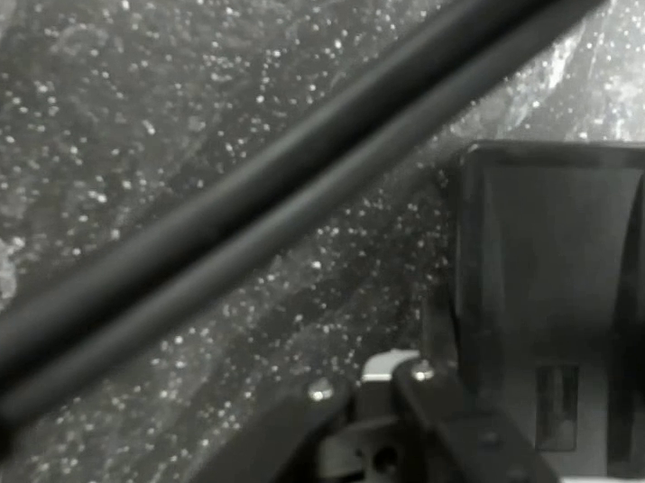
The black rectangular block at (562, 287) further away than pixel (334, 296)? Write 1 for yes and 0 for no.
0

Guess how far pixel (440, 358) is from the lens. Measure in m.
0.129

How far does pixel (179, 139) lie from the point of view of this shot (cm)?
18.1

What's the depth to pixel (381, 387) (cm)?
12.5

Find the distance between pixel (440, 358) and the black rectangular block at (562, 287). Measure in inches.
1.5

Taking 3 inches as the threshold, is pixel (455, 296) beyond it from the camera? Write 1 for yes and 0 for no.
1

